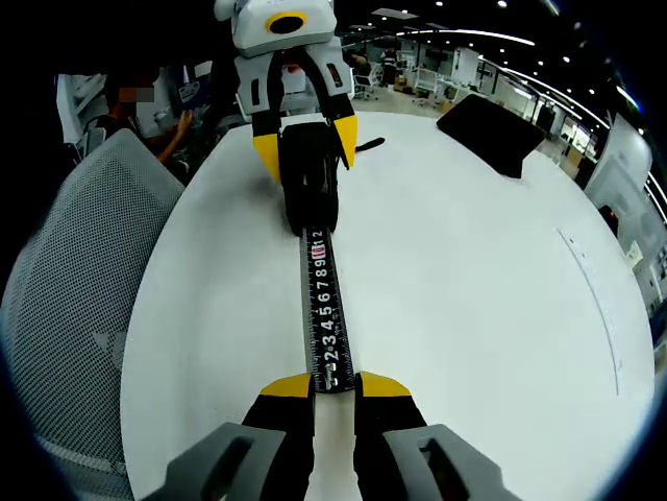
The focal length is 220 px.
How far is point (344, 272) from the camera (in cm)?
17.4
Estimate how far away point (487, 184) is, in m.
0.249
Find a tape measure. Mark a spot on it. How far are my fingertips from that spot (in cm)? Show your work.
Where the fingertips would meet: pixel (341, 365), depth: about 12.5 cm
Tape measure: pixel (331, 370), depth: about 11.8 cm
Ahead = object depth - fingertip depth = 11.8 - 12.5 = -0.7 cm
Right of the fingertips: about -0.6 cm
Down from the fingertips: about -0.1 cm
Straight-line distance = sqrt(ahead^2 + right^2 + down^2) = sqrt((-0.7)^2 + (-0.6)^2 + (-0.1)^2) = 0.9 cm
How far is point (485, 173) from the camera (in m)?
0.270
